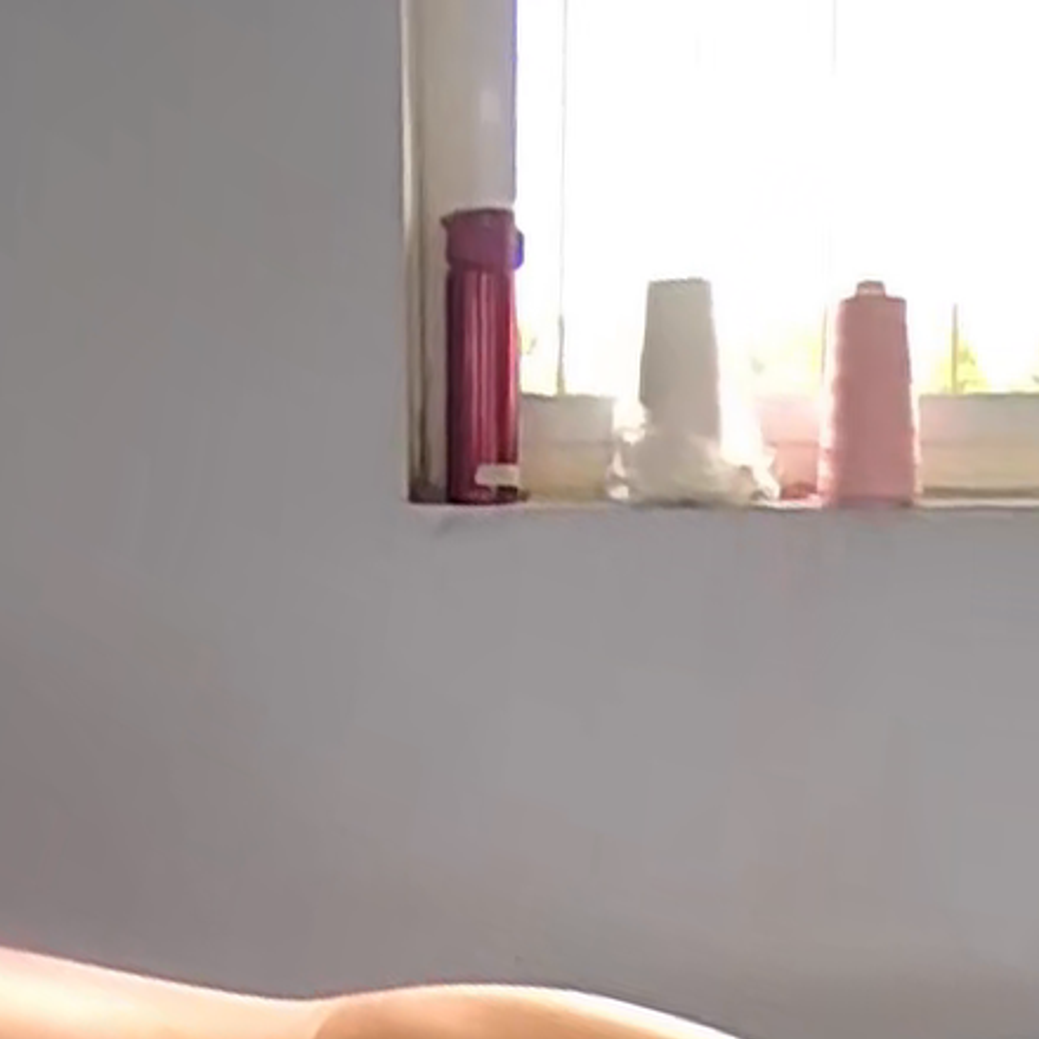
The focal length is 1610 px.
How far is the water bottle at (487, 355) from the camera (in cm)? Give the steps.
Edges: (482, 207), (487, 504)
True span ≈ 21.5 cm
Span in the image = √((487 − 482)² + (504 − 207)²) = 297 px
Depth = focal length × true span / span in the image = 1610 × 21.5 / 297 = 116.5 cm
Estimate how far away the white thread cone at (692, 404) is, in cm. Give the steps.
Edges: (685, 277), (684, 502)
True span ≈ 16.6 cm
Span in the image = √((685 − 684)² + (502 − 277)²) = 225 px
Depth = focal length × true span / span in the image = 1610 × 16.6 / 225 = 118.8 cm
